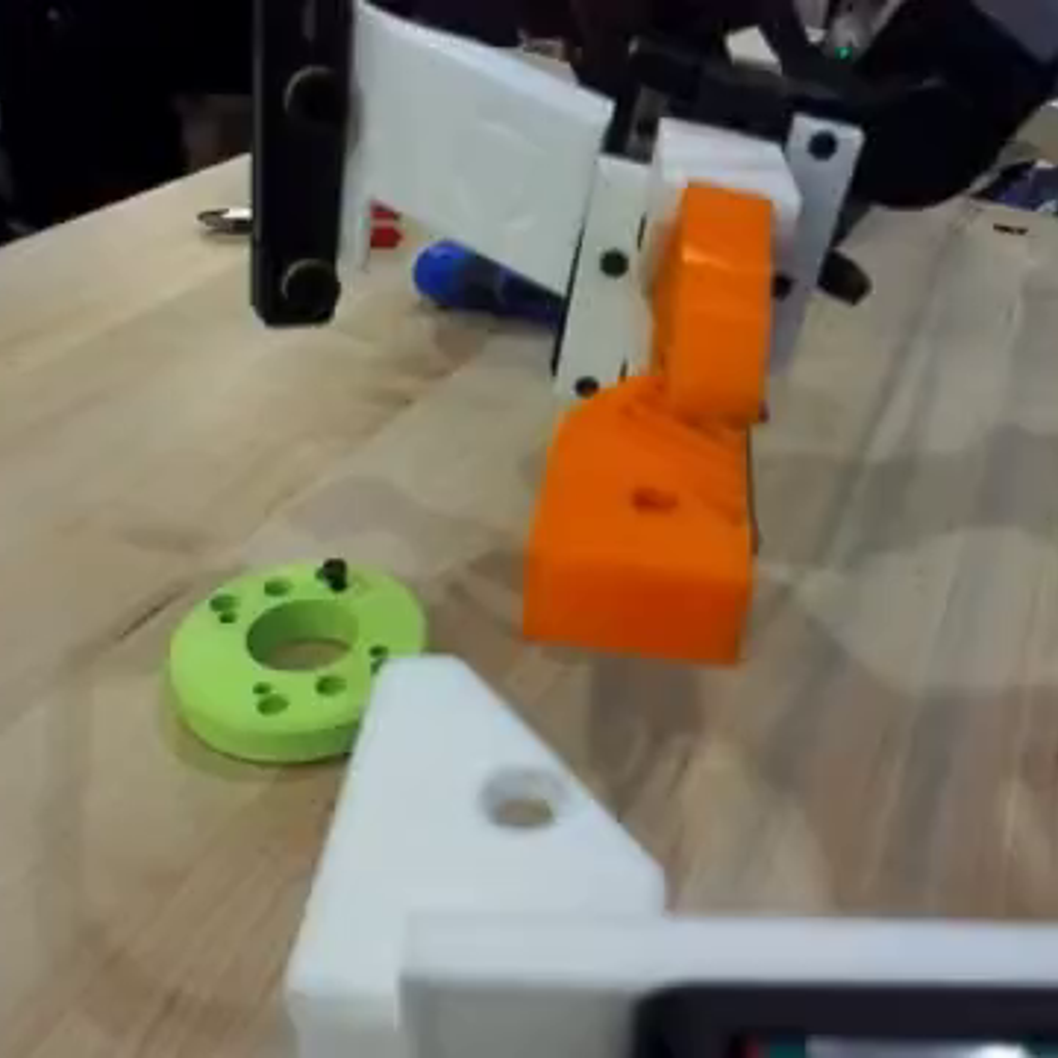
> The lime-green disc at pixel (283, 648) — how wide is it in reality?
8.3 centimetres.
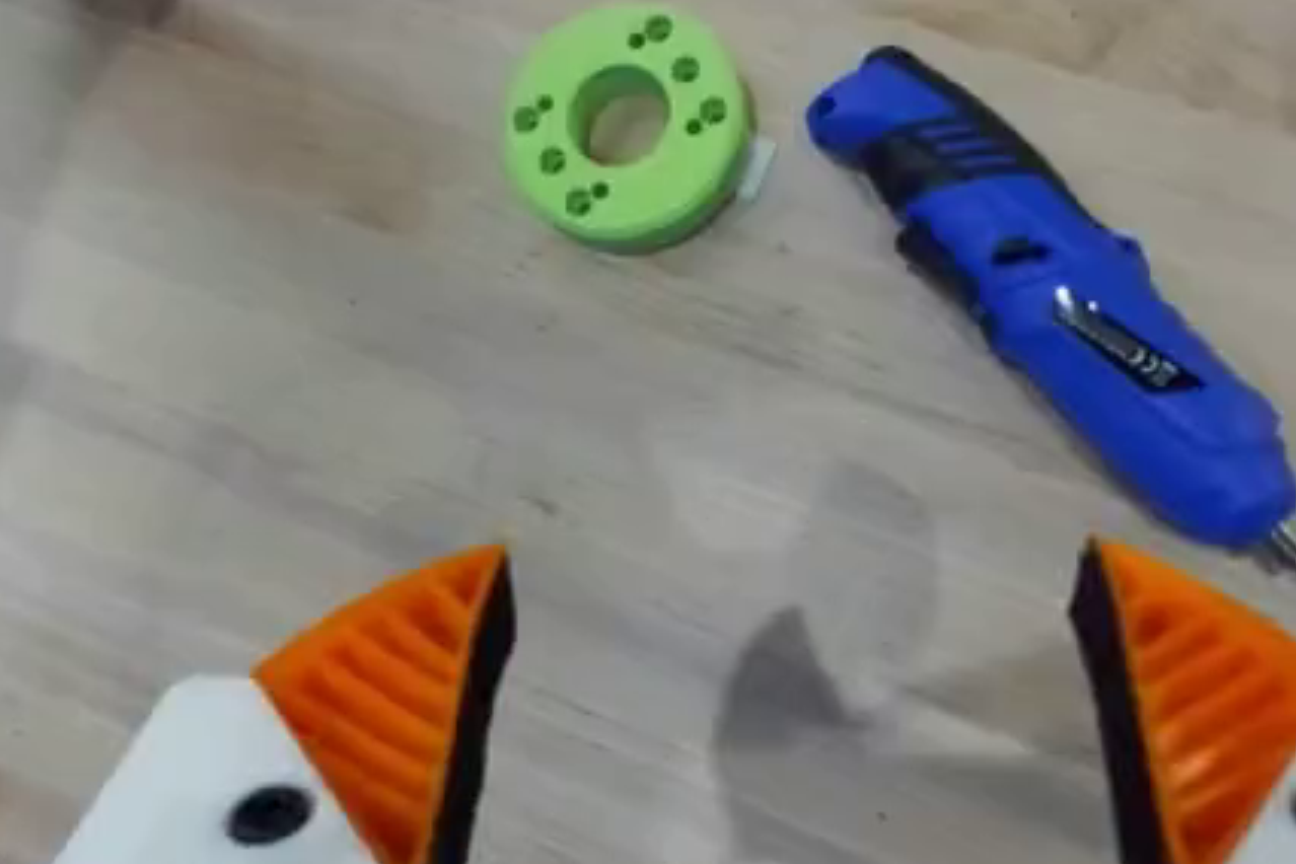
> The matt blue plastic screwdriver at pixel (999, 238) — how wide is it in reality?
4.8 centimetres.
